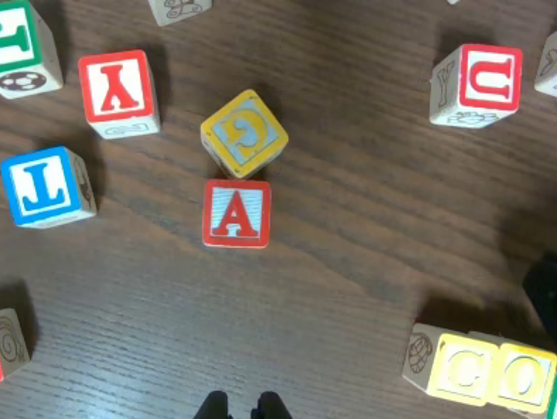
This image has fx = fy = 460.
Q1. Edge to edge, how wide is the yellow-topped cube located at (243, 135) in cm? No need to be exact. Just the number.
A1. 3

